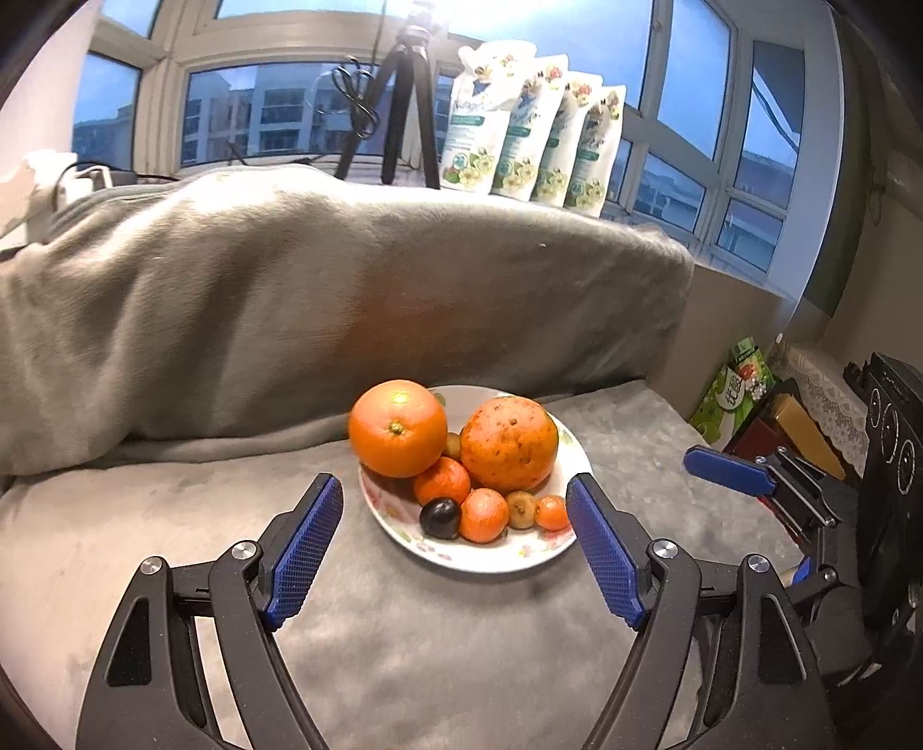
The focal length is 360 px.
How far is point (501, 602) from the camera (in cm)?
19.6
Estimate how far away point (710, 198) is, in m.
1.328
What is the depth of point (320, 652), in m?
0.149
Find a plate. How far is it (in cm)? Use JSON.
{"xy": [389, 498], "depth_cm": 22.9}
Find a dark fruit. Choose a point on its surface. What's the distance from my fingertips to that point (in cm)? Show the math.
Where the fingertips would meet: at (453, 475), depth ~ 13.1 cm
Dark fruit: at (440, 517), depth ~ 20.8 cm
Forward = object depth - fingertip depth = 20.8 - 13.1 = 7.7 cm
Right of the fingertips ~ -0.8 cm
Down from the fingertips ~ 4.8 cm
Total distance = sqrt(forward**2 + right**2 + down**2) = sqrt(7.7**2 + (-0.8)**2 + 4.8**2) = 9.1 cm
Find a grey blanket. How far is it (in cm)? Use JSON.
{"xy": [232, 308], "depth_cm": 20.2}
